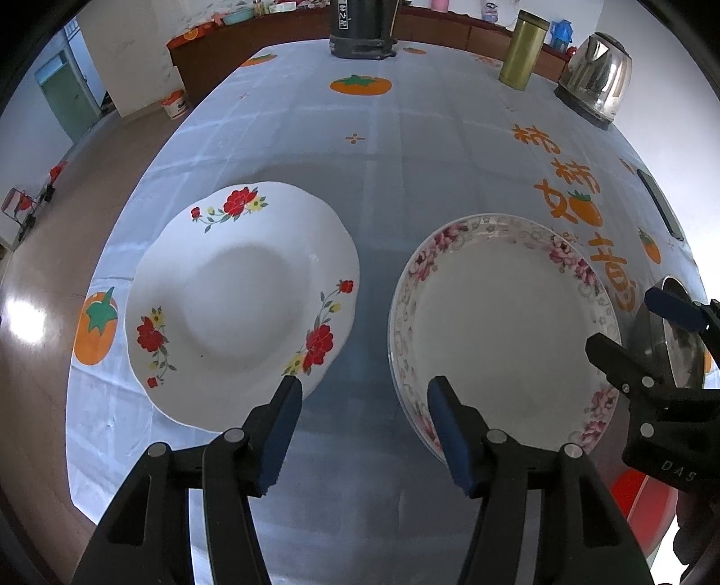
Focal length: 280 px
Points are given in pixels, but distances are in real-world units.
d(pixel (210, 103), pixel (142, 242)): 30.0 cm
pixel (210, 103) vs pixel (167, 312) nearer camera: Pixel (167, 312)
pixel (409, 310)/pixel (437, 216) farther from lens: Pixel (437, 216)
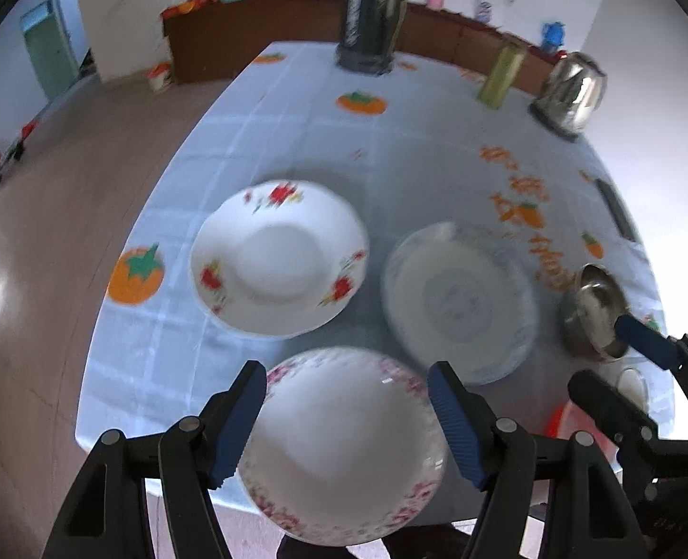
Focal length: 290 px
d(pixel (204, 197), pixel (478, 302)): 35.5 cm
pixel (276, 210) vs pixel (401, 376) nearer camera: Pixel (401, 376)
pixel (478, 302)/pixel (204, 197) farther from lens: Pixel (204, 197)
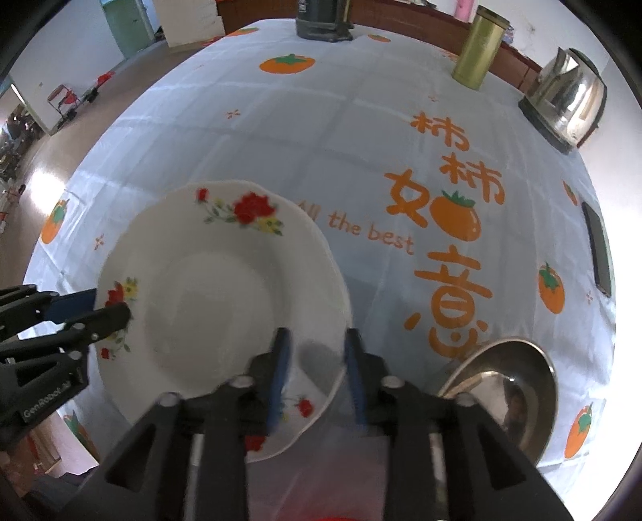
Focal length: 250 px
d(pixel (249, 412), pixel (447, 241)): 19.8 cm
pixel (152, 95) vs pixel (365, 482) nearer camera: Pixel (365, 482)
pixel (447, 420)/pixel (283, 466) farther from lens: Pixel (283, 466)
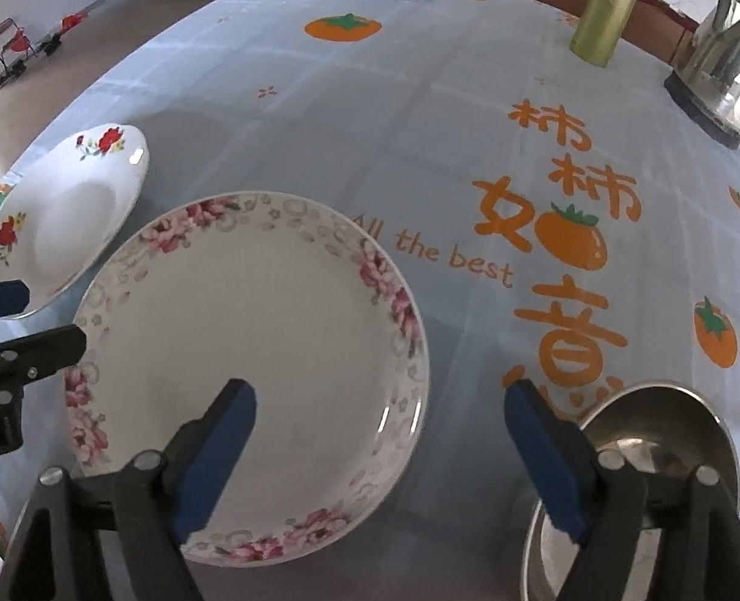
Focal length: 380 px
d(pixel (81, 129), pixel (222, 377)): 34.1 cm
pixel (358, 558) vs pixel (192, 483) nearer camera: Pixel (192, 483)
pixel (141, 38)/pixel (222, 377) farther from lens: Pixel (141, 38)
